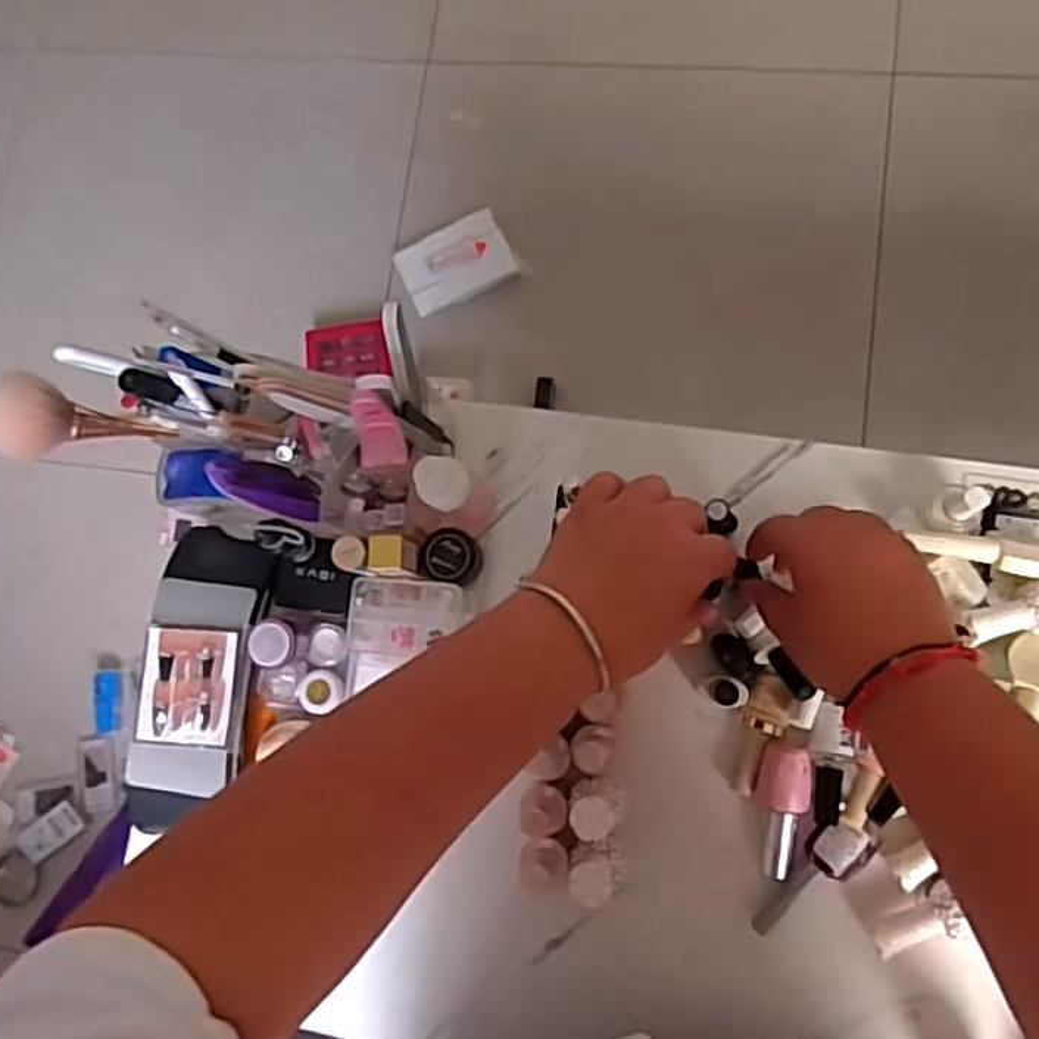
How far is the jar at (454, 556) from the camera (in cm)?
61.7
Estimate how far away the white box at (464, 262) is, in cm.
147.6
